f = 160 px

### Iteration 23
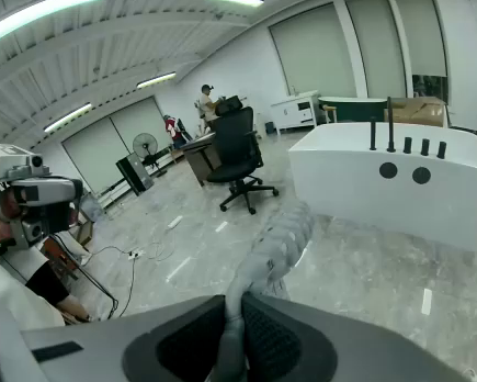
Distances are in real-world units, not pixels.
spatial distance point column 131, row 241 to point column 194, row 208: 104 centimeters
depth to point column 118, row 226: 274 centimeters
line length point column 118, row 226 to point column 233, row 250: 268 centimeters

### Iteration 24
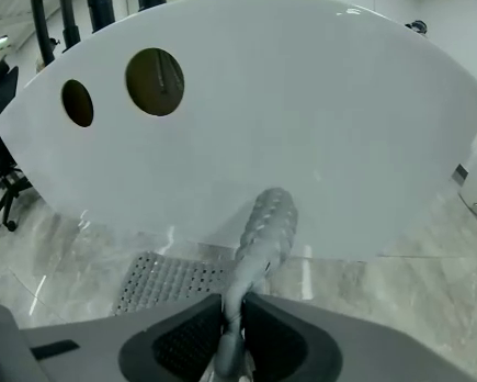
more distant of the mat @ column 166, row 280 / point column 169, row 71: the mat @ column 166, row 280
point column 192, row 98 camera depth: 24 centimeters
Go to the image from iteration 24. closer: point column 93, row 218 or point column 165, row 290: point column 165, row 290
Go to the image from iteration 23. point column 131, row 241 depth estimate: 203 centimeters
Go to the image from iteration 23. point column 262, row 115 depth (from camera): 439 centimeters
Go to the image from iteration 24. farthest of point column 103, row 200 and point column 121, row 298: point column 103, row 200
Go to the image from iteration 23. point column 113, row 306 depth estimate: 110 centimeters
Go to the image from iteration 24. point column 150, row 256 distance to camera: 48 centimeters
